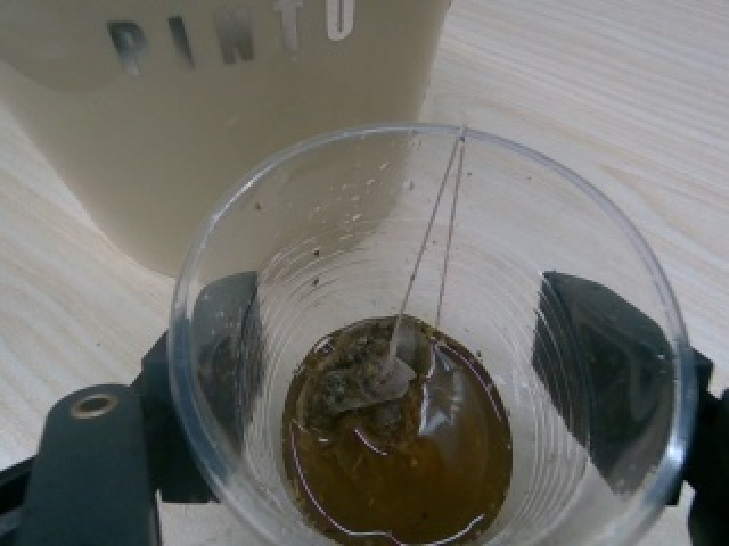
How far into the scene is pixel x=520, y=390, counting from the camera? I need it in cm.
12.7

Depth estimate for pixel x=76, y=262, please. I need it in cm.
17.9

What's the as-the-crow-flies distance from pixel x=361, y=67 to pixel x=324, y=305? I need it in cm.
6.5

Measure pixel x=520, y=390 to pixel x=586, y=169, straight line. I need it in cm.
13.0

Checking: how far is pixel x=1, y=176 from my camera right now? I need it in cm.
20.0

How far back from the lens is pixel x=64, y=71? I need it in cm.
9.8

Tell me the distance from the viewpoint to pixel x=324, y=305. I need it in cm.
14.4

